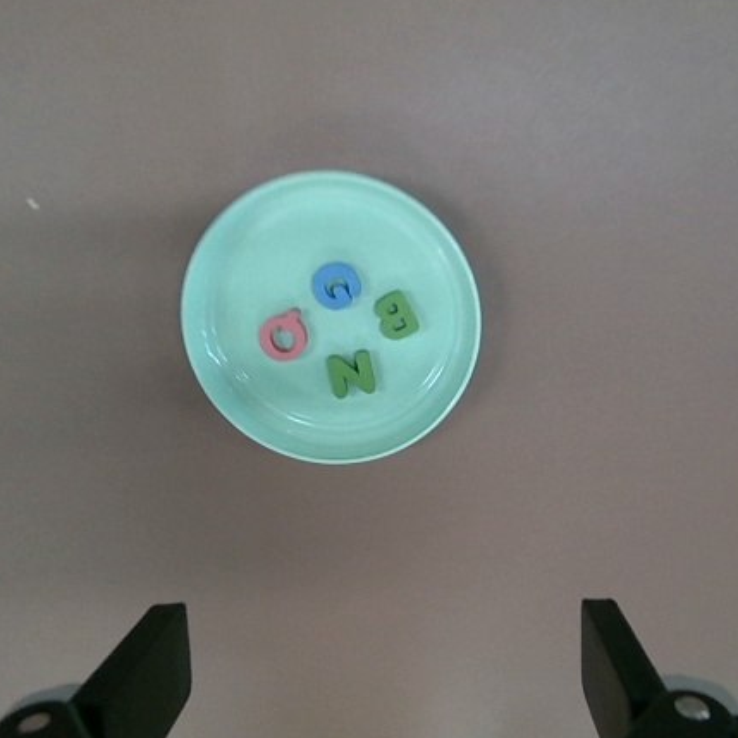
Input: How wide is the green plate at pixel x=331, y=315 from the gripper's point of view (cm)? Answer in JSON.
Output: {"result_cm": 19.7}
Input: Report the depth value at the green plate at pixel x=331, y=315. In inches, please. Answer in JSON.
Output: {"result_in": 18.1}
